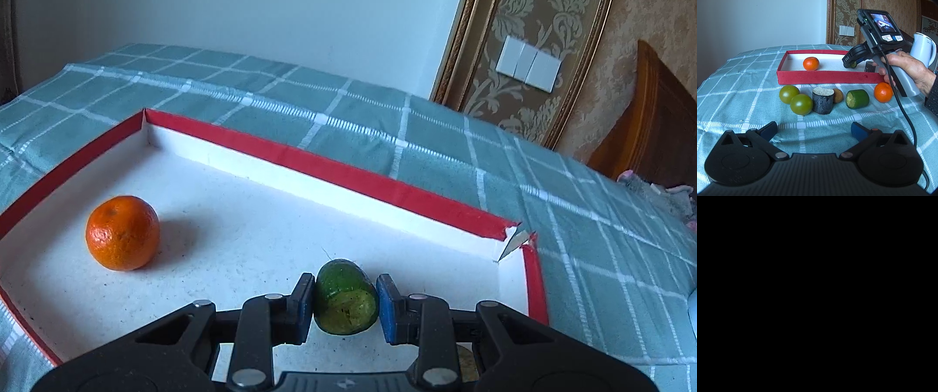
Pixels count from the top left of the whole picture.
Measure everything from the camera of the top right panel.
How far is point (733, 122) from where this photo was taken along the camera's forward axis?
152 millimetres

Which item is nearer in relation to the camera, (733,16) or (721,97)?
(721,97)

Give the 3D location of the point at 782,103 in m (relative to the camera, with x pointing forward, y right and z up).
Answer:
(0.198, -0.058, -0.014)

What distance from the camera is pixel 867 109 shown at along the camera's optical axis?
0.190 m

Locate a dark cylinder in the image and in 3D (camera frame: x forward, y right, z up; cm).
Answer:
(869,68), at (28.4, 15.7, 7.7)

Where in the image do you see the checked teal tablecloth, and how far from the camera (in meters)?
(734, 93), 0.219 meters

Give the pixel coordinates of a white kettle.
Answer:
(922, 49)

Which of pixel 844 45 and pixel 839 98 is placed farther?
pixel 844 45

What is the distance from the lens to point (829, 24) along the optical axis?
77.0cm

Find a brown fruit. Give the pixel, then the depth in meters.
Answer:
[837,98], 0.193 meters

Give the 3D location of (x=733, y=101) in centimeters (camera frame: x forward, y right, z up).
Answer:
(19.6, -17.4, -1.4)

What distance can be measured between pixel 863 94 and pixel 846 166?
0.505 feet

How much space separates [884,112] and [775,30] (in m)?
0.870

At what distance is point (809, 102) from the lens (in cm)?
16.3

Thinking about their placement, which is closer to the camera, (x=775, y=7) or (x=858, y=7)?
(x=775, y=7)

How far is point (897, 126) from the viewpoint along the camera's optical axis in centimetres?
15.1

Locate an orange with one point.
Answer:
(883, 92)

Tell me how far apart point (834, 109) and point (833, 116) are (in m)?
0.018

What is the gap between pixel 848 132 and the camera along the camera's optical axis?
15.3 centimetres

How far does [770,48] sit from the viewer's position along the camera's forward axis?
59.5 cm

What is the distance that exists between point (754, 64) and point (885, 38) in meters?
0.410

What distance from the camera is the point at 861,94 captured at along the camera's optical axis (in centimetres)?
18.1
